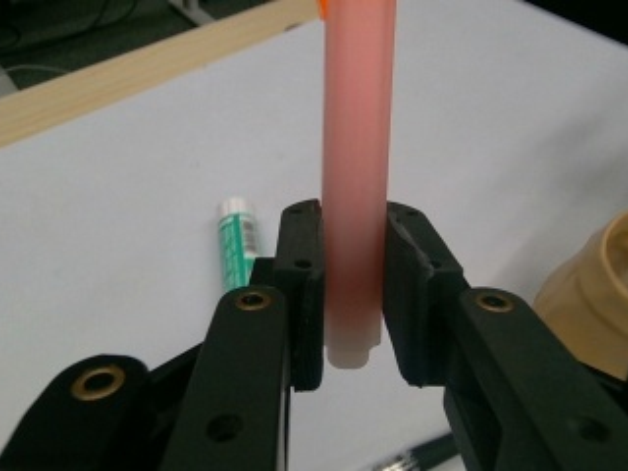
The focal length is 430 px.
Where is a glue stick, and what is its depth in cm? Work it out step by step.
Pixel: (236, 224)
Endpoints: (219, 245), (257, 242)
Apparent size = √((257 - 219)² + (245 - 242)²) = 38 px
Real size ≈ 2.3 cm
Depth = focal length × real size / apparent size = 430 × 2.3 / 38 = 26.0 cm
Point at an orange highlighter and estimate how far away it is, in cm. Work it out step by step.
Pixel: (354, 199)
Endpoints: (322, 184), (385, 184)
Apparent size = 385 - 322 = 63 px
Real size ≈ 1.3 cm
Depth = focal length × real size / apparent size = 430 × 1.3 / 63 = 8.9 cm
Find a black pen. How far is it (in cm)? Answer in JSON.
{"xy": [432, 452], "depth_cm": 20.8}
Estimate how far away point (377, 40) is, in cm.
7.9
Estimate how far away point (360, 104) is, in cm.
8.2
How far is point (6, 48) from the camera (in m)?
1.39
